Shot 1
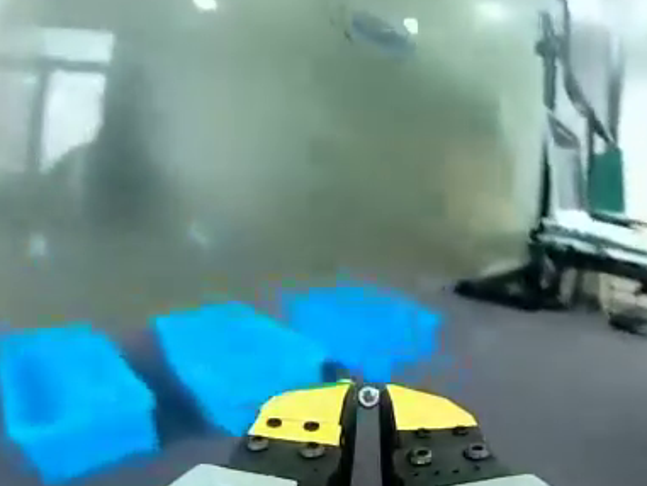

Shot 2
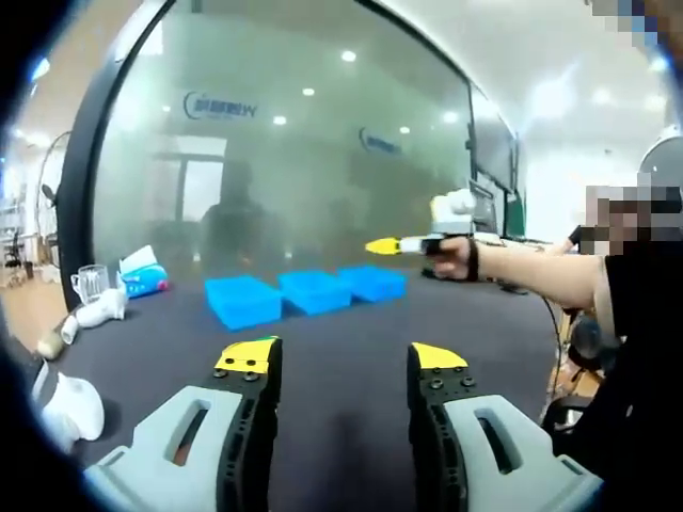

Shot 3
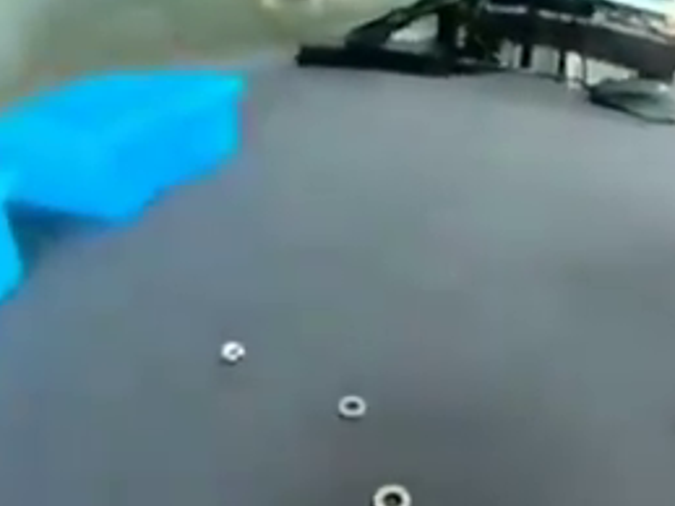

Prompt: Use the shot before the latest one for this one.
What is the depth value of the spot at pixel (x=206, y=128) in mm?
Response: 494

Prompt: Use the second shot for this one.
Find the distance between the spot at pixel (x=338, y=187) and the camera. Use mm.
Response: 771

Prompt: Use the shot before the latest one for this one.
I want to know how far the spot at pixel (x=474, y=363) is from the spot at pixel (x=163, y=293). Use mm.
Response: 722

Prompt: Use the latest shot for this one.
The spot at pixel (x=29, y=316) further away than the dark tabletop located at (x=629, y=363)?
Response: yes

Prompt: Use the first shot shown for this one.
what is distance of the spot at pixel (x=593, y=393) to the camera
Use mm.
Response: 297

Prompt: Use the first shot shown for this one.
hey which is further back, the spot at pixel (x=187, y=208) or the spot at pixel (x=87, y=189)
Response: spot at pixel (x=187, y=208)

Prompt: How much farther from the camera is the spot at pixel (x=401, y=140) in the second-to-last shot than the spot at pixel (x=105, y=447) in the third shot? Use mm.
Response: 768

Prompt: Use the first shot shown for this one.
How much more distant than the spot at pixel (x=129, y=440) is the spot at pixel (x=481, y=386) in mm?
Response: 147

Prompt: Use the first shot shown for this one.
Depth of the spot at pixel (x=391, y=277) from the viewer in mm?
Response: 772

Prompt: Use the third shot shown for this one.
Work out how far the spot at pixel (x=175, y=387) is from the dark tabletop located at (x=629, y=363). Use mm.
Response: 161

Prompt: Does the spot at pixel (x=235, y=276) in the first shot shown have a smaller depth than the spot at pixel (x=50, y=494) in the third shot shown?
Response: no

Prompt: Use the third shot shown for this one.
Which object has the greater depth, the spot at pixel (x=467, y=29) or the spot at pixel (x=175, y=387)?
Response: spot at pixel (x=467, y=29)

